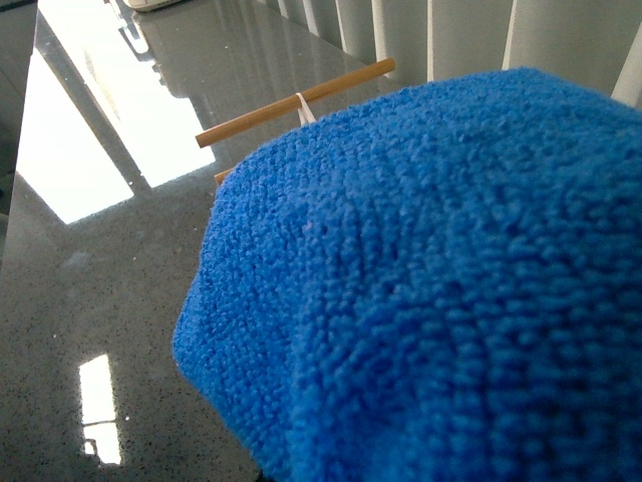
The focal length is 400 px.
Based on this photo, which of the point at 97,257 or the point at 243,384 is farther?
the point at 97,257

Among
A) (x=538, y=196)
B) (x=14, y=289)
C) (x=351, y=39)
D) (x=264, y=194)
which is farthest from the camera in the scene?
(x=351, y=39)

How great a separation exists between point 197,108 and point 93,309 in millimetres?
448

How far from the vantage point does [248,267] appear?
82 millimetres

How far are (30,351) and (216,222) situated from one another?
18.09 inches

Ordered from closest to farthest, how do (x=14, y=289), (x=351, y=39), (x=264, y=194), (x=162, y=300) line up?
(x=264, y=194), (x=162, y=300), (x=14, y=289), (x=351, y=39)

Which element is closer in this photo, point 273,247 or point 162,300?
point 273,247

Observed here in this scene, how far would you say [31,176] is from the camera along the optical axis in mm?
705

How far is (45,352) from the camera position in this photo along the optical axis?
42.6cm

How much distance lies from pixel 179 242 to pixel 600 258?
20.00 inches

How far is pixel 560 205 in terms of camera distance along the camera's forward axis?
0.061m

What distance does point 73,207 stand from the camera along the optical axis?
2.005 feet

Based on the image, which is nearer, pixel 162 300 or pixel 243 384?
pixel 243 384

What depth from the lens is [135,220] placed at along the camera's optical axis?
1.842 ft

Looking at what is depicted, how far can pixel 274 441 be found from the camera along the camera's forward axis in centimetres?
6.9

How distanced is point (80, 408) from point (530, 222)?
1.425ft

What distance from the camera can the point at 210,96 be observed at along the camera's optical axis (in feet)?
2.560

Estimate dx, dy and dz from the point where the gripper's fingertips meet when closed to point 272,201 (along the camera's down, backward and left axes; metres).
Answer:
(-0.032, 0.016, 0.018)

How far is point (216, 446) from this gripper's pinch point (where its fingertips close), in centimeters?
28.4

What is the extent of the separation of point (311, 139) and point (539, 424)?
0.069 m

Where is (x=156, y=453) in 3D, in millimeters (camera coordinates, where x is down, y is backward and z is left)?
(174, -331, 138)

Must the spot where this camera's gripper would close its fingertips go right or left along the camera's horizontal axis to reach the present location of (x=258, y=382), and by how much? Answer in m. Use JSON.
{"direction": "left", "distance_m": 0.020}

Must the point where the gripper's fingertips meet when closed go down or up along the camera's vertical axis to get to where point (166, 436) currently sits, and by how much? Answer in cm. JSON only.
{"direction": "down", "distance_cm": 14.1}

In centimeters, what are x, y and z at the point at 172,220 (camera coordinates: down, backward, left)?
(-3.5, -54.7, 20.5)

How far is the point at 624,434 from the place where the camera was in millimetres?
48

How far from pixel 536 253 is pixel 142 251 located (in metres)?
0.524

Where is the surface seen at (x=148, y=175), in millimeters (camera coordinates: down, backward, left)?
(-113, -638, 276)
